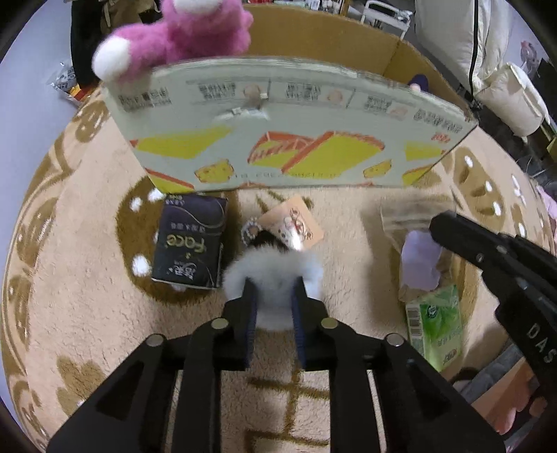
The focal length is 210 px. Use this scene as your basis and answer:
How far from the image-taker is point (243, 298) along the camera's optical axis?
0.095m

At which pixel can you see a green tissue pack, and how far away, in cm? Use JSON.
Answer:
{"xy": [437, 324], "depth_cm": 12.3}

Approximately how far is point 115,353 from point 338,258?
194mm

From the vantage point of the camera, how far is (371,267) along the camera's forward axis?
16.0 centimetres

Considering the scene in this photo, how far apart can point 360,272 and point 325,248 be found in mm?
35

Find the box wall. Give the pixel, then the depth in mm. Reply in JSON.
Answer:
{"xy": [278, 139], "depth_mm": 116}

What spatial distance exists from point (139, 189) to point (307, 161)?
0.465 ft

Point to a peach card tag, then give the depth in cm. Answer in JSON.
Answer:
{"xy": [294, 226], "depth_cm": 16.6}

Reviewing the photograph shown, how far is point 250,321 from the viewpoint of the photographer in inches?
3.24

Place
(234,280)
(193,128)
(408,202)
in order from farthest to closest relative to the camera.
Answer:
(408,202) > (234,280) > (193,128)

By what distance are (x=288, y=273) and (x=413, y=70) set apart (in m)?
0.233

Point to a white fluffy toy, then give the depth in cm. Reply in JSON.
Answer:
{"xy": [271, 268], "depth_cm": 11.5}

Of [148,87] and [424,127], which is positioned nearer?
[148,87]

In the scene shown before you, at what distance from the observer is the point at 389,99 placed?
0.085 meters

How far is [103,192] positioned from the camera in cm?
15.5

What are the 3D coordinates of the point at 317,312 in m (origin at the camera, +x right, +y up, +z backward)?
(0.018, -0.037, -0.088)

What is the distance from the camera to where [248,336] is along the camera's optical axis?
74 mm

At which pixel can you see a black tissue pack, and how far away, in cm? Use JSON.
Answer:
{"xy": [189, 240], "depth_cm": 13.3}

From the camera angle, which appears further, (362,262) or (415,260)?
(362,262)

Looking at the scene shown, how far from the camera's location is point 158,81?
63mm

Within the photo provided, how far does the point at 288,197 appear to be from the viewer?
17.5cm

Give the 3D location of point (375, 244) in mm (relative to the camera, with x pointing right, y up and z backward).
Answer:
(84, -15, -168)
